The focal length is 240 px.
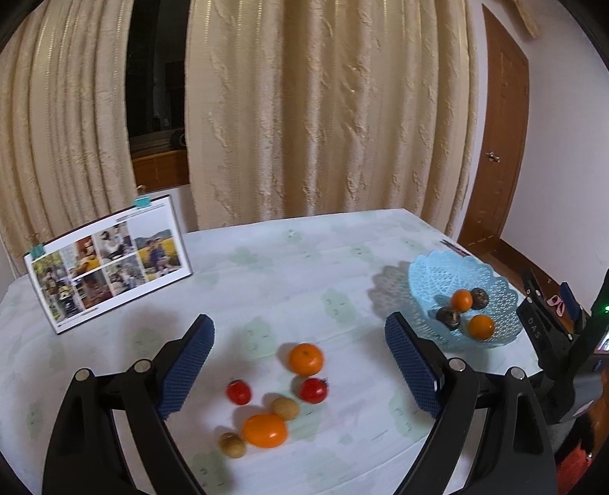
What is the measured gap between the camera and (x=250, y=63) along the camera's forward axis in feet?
1.525

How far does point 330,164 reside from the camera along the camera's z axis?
768 millimetres

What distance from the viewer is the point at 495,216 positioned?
5.376 feet

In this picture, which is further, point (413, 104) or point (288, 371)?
point (413, 104)

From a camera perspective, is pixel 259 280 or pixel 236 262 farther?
pixel 236 262

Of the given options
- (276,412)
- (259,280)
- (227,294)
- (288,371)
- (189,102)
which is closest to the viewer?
(276,412)

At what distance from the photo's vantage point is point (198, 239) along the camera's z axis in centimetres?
44.8

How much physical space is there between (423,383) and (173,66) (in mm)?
1052

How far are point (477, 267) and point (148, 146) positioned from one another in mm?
953

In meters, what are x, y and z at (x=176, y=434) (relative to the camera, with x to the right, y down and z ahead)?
(-0.129, 0.191, 0.161)

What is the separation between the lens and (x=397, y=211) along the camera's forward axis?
2.171 feet

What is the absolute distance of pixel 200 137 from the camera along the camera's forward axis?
552 mm

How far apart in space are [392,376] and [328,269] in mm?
218

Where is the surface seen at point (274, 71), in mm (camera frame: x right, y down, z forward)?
(-72, -439, 474)

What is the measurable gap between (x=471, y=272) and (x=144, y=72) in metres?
1.214

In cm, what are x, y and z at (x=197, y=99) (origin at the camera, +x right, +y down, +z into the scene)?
(-27.0, -37.9, 48.1)

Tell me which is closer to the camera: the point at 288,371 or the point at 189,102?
the point at 288,371

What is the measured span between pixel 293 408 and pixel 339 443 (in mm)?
60

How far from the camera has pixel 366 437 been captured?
17.9cm

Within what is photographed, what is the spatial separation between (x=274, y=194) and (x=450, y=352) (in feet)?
2.255

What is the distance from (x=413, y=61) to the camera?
1.953 feet

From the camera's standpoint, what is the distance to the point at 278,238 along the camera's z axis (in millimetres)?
496

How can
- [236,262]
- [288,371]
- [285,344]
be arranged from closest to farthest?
[288,371] → [285,344] → [236,262]
